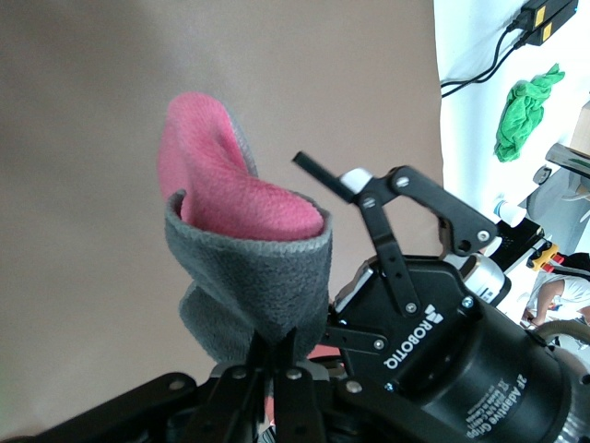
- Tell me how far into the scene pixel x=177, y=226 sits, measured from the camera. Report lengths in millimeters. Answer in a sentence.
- It's about 127 millimetres away.
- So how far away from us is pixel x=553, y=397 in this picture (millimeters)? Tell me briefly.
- About 197 millimetres.
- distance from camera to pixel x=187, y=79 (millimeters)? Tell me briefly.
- 417 millimetres.
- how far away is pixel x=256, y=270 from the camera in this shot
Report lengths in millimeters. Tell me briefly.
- About 125 millimetres from the camera.
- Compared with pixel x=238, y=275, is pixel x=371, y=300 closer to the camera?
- no
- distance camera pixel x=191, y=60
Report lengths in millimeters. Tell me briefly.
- Looks like 407 millimetres.
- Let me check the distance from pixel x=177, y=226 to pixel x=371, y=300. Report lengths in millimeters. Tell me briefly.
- Roughly 130 millimetres in a straight line.
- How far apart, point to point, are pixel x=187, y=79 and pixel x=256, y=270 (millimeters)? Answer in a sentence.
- I get 365 millimetres.
